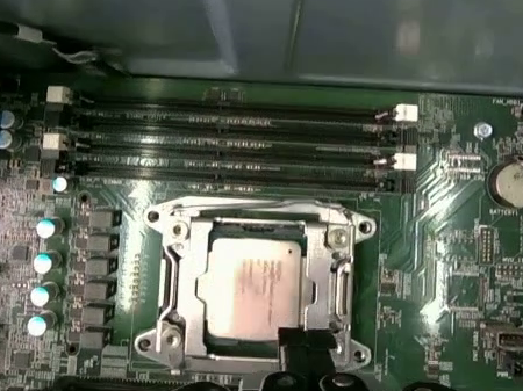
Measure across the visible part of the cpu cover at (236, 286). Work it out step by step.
Actual span ≈ 8.3 cm
Edge pixels: (160, 284), (352, 290)
Span in the image = √((352 - 160)² + (290 - 284)²) = 192 px
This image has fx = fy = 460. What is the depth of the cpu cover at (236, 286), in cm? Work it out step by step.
Distance from the camera = focal length · actual span / span in the image = 460 · 8.3 / 192 = 19.9 cm
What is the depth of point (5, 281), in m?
0.203
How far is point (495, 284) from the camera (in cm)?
20.3
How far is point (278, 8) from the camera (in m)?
0.131
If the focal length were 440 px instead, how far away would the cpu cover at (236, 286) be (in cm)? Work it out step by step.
Distance from the camera = focal length · actual span / span in the image = 440 · 8.3 / 192 = 19.0 cm
